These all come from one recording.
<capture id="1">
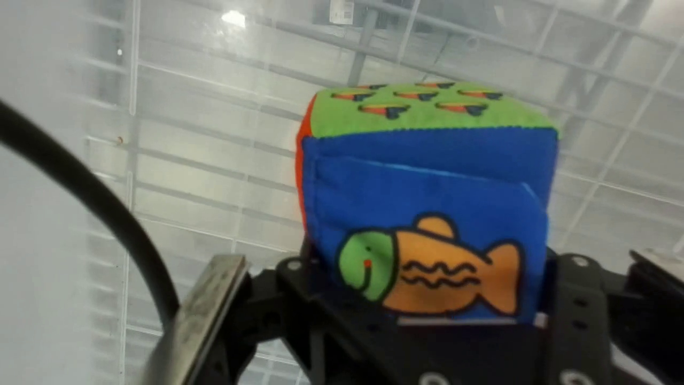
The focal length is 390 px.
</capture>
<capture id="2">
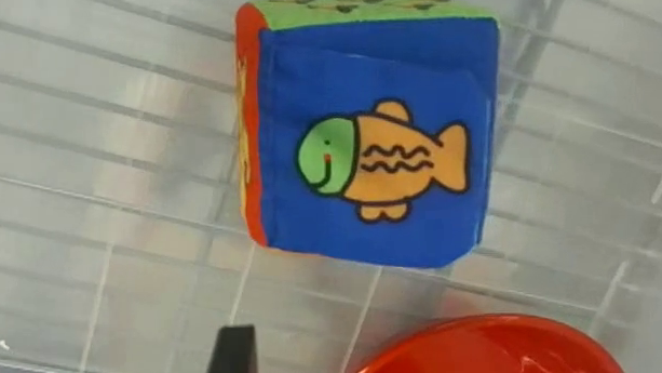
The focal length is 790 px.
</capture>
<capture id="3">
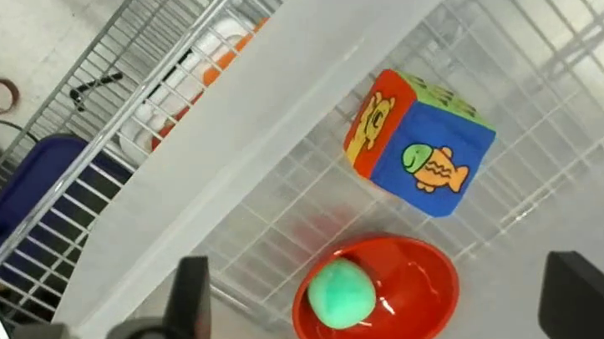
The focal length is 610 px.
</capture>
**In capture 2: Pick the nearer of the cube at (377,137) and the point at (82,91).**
cube at (377,137)

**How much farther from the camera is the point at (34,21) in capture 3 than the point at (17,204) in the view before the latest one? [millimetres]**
835

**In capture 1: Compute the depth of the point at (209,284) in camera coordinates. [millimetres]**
106

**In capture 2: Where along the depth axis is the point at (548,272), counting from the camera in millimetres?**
388

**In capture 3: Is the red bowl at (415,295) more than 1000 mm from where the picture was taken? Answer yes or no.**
no

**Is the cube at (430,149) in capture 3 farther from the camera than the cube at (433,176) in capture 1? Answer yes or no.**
yes

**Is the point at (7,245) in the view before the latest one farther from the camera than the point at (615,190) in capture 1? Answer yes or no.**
yes

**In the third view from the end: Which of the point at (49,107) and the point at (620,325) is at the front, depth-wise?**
point at (620,325)

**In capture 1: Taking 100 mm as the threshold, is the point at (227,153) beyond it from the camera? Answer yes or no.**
yes

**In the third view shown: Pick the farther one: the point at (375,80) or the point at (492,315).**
point at (492,315)

